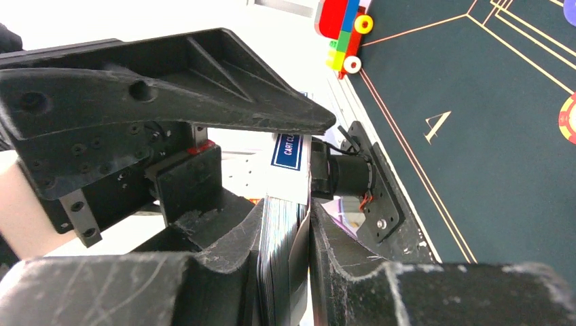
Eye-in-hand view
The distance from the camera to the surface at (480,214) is 0.276 m.
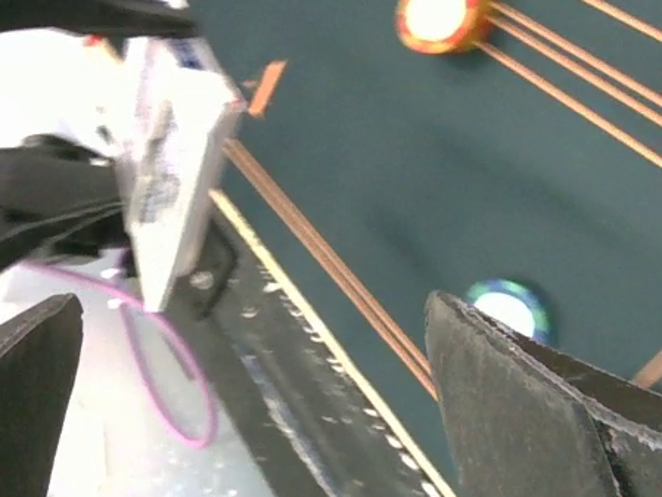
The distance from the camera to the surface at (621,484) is 0.074 m.
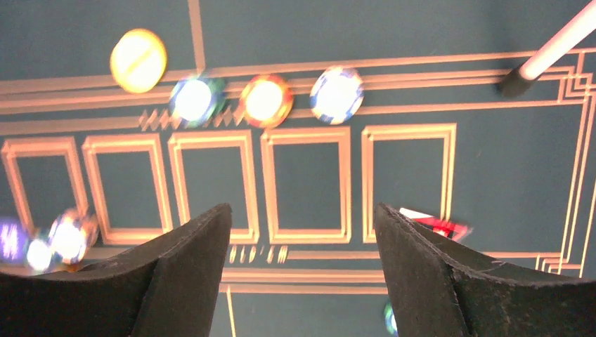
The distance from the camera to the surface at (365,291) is 0.310 m.
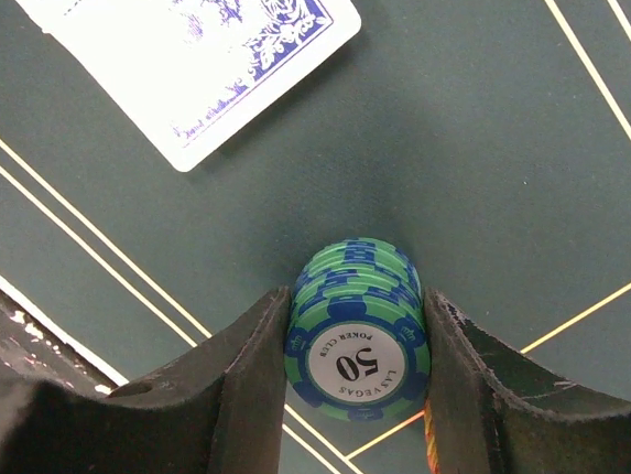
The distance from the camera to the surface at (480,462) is 0.075 m.
